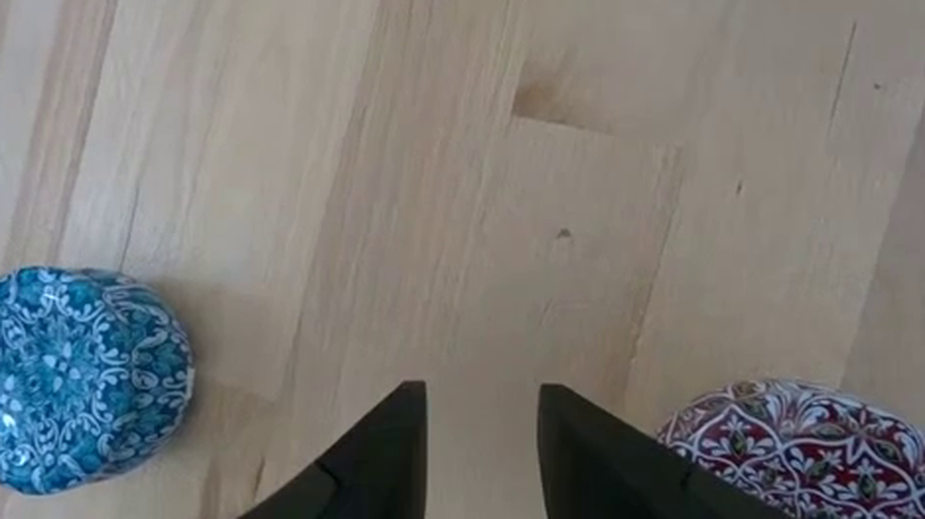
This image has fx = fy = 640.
Prompt: What's the horizontal offset of the blue patterned holder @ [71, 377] from the tool tip in this view?
Response: left: 10.2 cm

